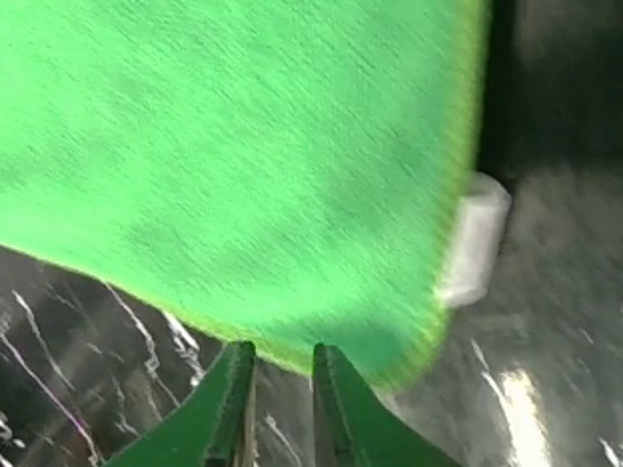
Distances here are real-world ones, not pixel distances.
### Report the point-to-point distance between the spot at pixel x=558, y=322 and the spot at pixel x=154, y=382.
approx. 149 mm

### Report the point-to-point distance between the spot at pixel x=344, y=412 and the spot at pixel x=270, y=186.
approx. 82 mm

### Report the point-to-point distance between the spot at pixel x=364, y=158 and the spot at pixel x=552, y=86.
approx. 40 mm

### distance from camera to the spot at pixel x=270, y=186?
approx. 179 mm

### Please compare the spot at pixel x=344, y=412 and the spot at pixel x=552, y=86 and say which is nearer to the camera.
the spot at pixel x=344, y=412

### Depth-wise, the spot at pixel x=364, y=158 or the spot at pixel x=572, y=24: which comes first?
the spot at pixel x=572, y=24

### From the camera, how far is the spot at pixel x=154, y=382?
approx. 271 mm

